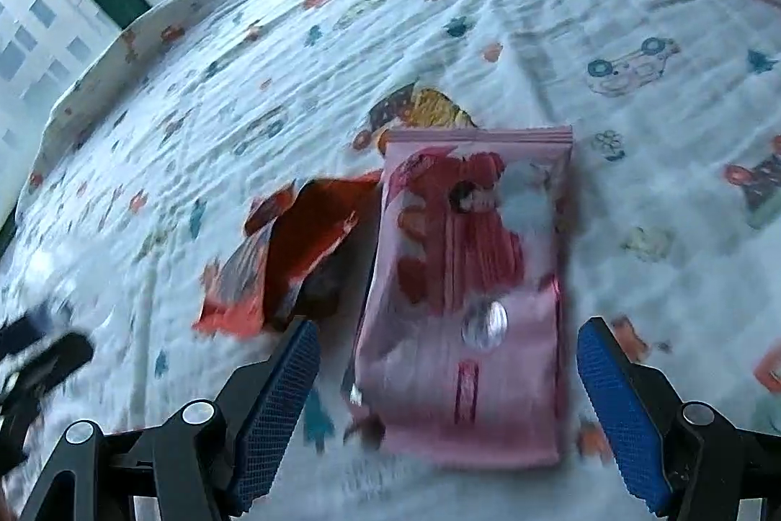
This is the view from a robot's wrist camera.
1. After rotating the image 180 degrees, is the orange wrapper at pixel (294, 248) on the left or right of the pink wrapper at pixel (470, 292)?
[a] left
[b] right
b
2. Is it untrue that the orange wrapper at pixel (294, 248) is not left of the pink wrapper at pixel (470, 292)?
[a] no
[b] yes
b
